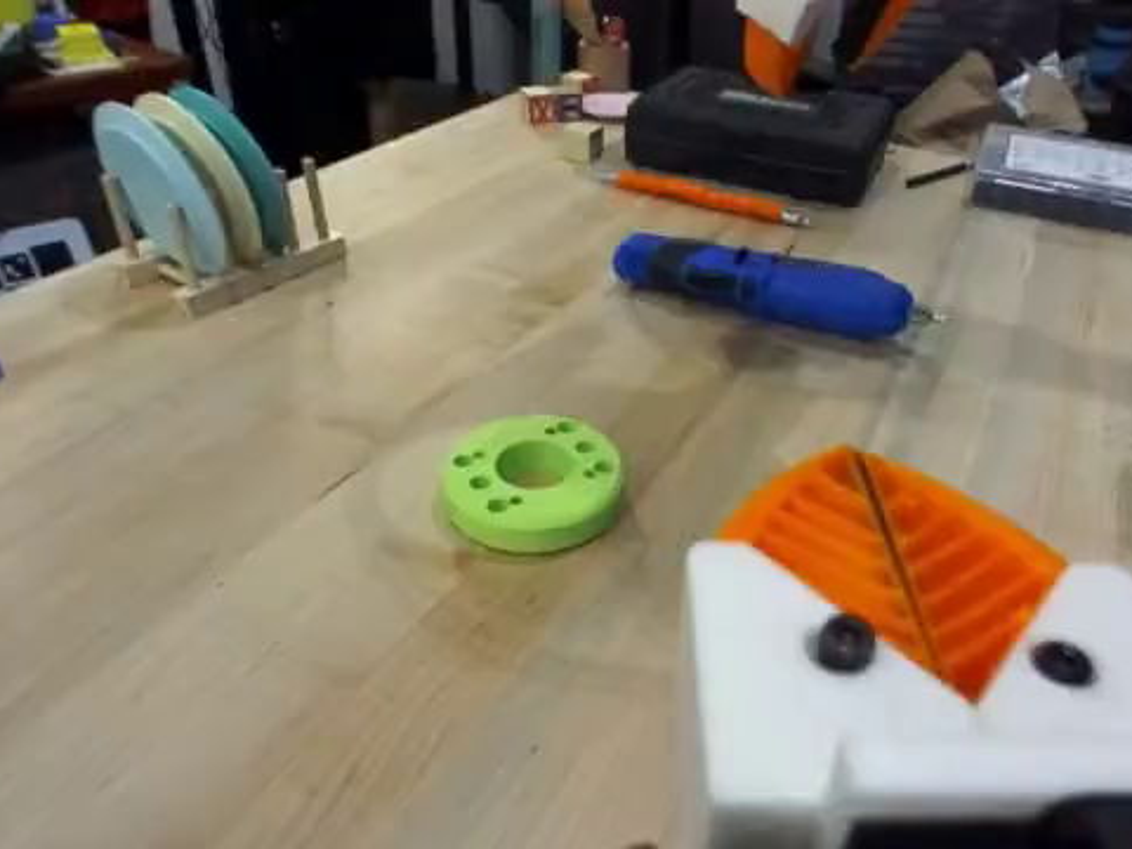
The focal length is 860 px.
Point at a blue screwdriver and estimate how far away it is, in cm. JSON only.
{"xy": [807, 293], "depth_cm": 56.2}
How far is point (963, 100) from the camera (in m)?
1.11
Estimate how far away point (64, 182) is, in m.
2.19
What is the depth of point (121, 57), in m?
1.38
